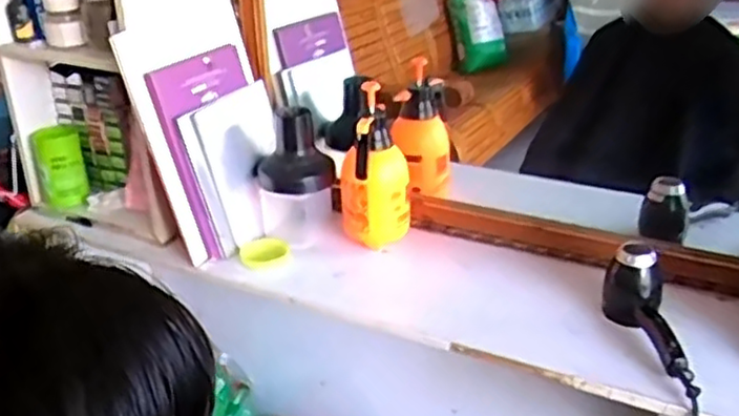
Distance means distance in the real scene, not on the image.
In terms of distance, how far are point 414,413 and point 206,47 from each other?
93.1 centimetres

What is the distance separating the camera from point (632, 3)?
225.8cm

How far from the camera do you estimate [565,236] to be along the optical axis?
4.337 feet

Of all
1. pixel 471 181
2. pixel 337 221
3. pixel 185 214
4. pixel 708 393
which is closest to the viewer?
pixel 708 393

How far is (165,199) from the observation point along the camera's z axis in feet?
4.460

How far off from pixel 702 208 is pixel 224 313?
109.7 centimetres

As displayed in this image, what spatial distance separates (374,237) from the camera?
1379mm

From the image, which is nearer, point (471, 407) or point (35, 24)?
point (35, 24)

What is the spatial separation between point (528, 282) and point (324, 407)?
0.769m

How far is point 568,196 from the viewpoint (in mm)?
1600

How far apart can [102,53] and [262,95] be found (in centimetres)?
31.8

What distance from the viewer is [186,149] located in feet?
4.403

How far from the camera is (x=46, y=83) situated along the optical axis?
1553 millimetres

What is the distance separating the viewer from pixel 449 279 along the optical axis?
1299 mm

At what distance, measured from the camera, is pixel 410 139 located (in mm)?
1499

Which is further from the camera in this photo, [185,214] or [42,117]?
[42,117]

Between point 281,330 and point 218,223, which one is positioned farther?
point 281,330

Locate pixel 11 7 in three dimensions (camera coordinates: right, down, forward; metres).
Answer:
(-0.709, -0.396, 1.458)

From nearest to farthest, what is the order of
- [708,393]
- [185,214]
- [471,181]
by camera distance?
[708,393], [185,214], [471,181]

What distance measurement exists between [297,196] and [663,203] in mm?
679

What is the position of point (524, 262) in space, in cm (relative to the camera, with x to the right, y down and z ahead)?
(27.6, 9.6, 131.4)

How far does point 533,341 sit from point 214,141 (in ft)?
2.249

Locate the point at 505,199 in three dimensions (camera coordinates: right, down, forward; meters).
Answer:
(0.312, -0.021, 1.693)
